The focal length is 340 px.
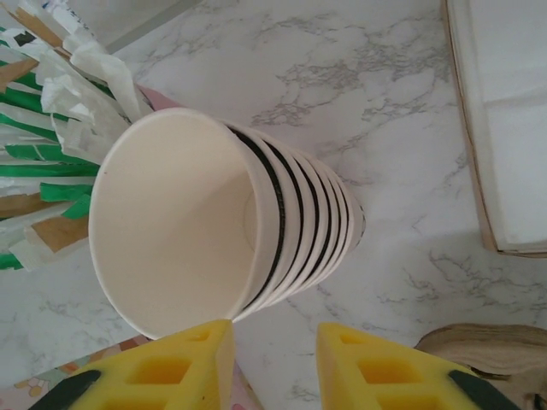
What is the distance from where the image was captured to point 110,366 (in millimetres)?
66

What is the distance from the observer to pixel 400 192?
0.947 ft

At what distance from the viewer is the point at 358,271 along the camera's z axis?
0.301 m

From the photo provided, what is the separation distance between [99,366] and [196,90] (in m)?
0.373

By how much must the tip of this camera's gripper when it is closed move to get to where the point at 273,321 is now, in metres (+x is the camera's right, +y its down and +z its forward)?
(-0.001, 0.078, 0.242)

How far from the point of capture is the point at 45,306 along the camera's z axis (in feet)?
1.641

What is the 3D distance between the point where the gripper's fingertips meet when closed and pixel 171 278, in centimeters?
8.3

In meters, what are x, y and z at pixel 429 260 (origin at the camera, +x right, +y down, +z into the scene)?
(0.128, 0.043, 0.276)

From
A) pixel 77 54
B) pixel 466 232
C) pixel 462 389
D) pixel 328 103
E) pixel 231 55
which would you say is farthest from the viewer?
pixel 231 55

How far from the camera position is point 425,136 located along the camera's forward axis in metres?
0.282

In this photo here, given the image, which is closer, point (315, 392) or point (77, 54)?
point (77, 54)

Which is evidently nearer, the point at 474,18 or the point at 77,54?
the point at 77,54

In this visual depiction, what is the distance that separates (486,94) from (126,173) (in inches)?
9.09

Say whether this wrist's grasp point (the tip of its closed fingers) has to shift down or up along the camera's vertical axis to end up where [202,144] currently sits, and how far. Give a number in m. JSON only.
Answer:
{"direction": "up", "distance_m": 0.064}

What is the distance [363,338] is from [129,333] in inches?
16.45

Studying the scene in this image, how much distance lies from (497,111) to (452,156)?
0.055 metres

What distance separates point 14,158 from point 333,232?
18.0 centimetres

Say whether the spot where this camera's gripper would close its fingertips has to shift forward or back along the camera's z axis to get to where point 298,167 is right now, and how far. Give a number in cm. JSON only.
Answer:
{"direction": "forward", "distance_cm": 5.6}

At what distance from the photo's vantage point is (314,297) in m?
0.318

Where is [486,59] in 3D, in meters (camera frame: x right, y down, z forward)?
(0.144, -0.101, 0.226)

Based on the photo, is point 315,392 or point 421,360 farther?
point 315,392

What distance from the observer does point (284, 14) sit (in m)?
0.347

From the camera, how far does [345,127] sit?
12.30 inches

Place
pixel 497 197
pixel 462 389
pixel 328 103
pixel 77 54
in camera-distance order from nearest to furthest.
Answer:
pixel 462 389 → pixel 77 54 → pixel 497 197 → pixel 328 103

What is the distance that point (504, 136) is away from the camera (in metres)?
0.219

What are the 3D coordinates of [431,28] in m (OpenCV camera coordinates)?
(0.134, -0.152, 0.284)

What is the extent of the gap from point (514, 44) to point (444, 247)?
15.0 cm
